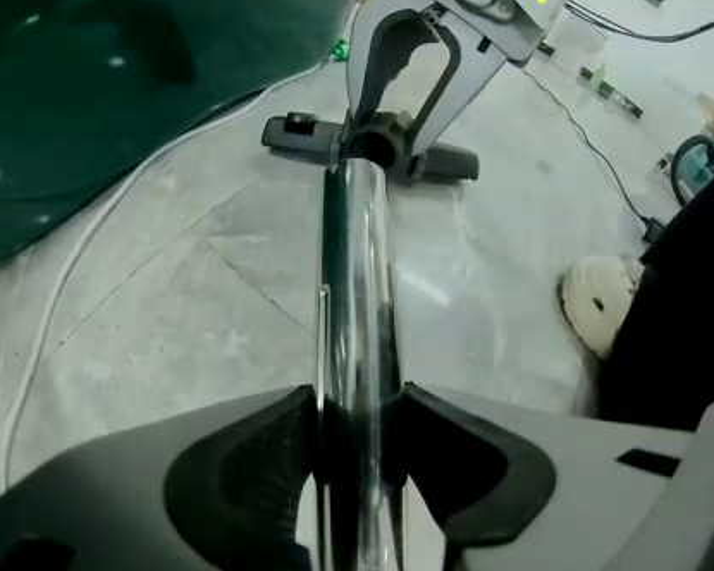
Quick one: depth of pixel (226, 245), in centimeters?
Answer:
It's 21.9 centimeters away.
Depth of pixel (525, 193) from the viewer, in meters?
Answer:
Pixel (525, 193) sits about 0.330 meters away.
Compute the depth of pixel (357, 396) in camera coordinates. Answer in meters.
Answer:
Around 0.100 meters.
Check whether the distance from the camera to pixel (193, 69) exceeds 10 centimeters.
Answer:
yes
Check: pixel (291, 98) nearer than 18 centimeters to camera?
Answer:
no
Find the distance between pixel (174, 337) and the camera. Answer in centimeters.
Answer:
17.8 centimeters or so.
